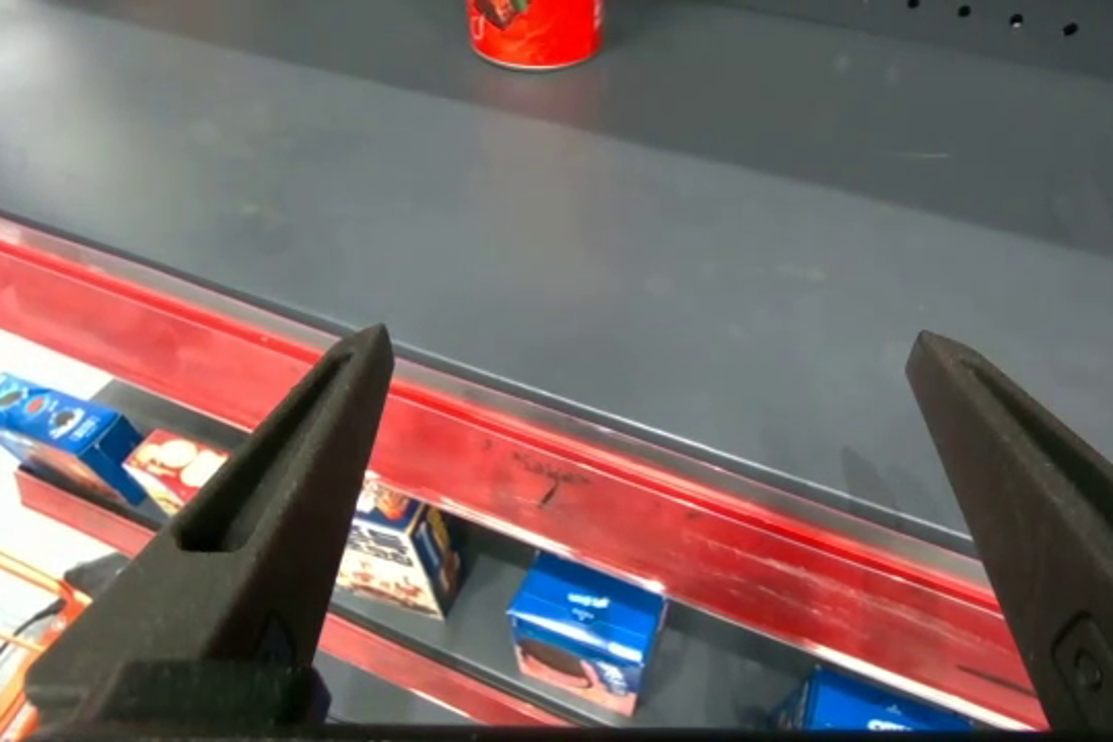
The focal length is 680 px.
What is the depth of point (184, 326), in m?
0.209
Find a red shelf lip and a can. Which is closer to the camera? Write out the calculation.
Red shelf lip: at (883, 611), depth: about 17.1 cm
Can: at (534, 34), depth: about 29.3 cm
Compare the depths: 17.1 < 29.3
Answer: red shelf lip
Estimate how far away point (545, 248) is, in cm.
22.5
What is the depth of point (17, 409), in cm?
54.5
